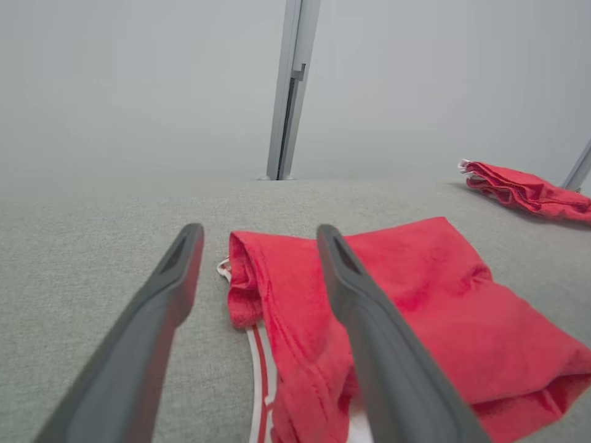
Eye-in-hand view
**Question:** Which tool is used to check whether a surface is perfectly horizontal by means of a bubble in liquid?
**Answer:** A spirit level

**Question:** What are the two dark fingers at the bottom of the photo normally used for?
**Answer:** Gripping and picking up things

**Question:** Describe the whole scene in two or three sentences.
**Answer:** Two dark gripper fingers reach over a grey surface toward a crumpled piece of red fabric with white parts. Another red bundle lies farther back on the right. Behind the surface are a plain pale backdrop and metal posts.

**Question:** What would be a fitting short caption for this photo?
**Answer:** Gripper reaching for red fabric

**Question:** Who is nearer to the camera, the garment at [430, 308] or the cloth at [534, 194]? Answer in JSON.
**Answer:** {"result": "garment"}

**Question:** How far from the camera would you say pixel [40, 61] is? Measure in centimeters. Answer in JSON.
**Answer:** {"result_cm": 48.8}

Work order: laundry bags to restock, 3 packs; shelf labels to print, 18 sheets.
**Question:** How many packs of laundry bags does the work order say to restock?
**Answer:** The work order says to restock 3 packs of laundry bags.

